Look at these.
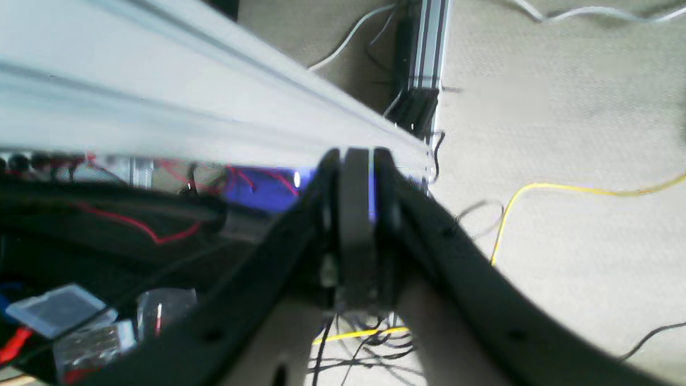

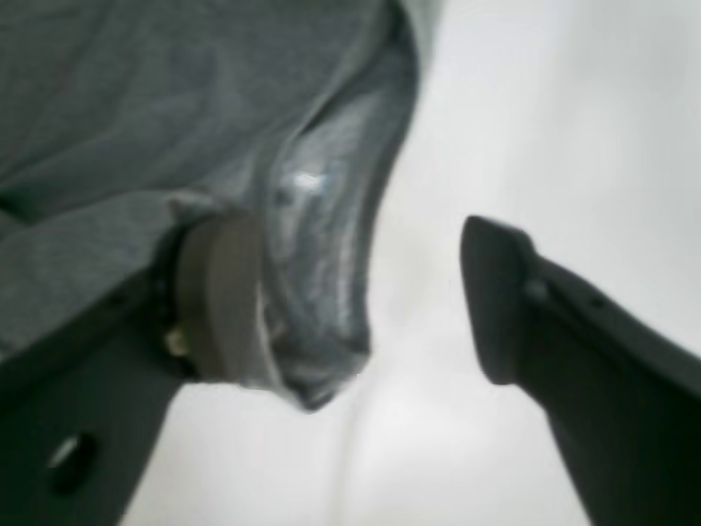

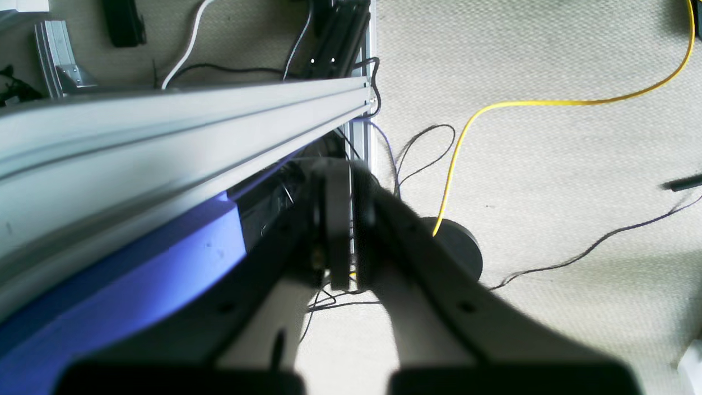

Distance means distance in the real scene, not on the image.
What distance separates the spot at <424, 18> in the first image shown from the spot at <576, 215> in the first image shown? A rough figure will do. 51 centimetres.
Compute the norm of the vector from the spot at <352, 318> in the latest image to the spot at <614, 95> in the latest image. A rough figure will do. 83 centimetres.
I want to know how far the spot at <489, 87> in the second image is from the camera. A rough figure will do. 20 centimetres.
